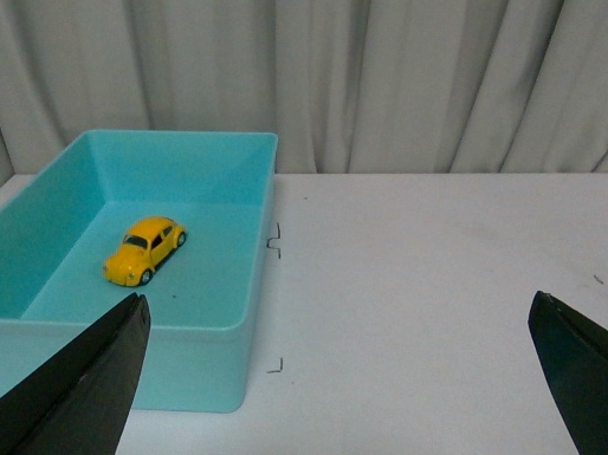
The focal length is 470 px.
> Sideways, where's the turquoise rectangular plastic bin at (x=23, y=286) compared to the fingertips? Give it in cm. Answer in a sentence.
That's 25.6 centimetres left.
> How far does the glossy yellow beetle toy car at (x=152, y=239) sit from the gripper fingertips? Give it in cm. Answer in a sentence.
I'd put it at 39.7 centimetres.
> Along the direction of approach, how far does the turquoise rectangular plastic bin at (x=23, y=286) lie ahead of the tips? Give it in cm. Tell me briefly.
About 25.9 centimetres along the axis.
